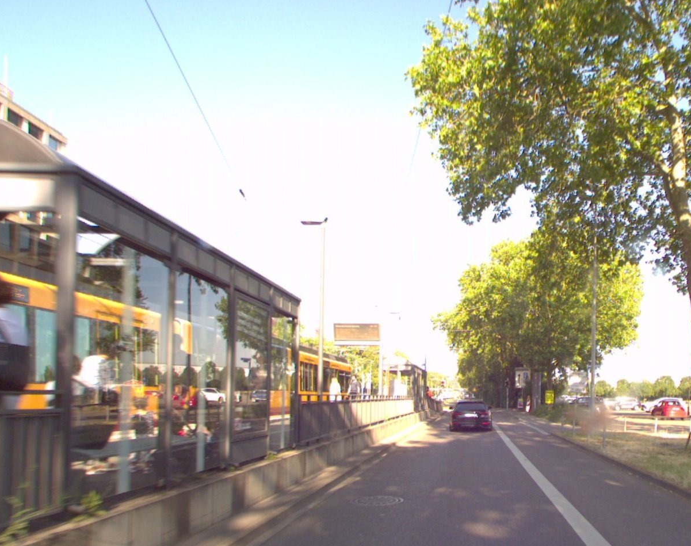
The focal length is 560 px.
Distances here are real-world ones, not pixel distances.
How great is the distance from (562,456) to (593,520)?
7.06 m

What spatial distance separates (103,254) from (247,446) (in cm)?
300

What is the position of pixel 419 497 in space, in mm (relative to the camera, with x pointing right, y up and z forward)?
(1064, -3211, 7698)

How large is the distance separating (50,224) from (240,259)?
4.20m

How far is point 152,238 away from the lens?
5743 mm

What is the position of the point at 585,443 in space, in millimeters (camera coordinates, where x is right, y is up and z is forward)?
(6800, -4631, 14368)

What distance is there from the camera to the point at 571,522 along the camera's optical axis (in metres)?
5.71

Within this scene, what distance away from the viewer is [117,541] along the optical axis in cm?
456

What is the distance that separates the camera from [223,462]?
6842mm

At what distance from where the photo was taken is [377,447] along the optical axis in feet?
48.1

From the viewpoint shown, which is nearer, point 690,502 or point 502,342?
point 690,502

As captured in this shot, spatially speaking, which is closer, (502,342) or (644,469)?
(644,469)

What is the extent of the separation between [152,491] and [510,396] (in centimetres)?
6250

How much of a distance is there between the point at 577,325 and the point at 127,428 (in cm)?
3375

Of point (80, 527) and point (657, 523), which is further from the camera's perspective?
point (657, 523)

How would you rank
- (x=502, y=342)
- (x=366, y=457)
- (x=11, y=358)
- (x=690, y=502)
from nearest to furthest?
(x=11, y=358), (x=690, y=502), (x=366, y=457), (x=502, y=342)

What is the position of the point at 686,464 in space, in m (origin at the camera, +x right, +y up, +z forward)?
(6.32, -3.40, 8.99)

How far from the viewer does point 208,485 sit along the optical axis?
6.03 metres

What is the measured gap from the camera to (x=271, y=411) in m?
8.44

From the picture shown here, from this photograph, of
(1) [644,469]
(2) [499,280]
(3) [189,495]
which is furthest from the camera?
(2) [499,280]

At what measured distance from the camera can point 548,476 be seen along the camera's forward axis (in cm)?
927

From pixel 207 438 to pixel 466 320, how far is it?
48828 millimetres

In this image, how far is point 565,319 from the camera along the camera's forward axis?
37.7 meters
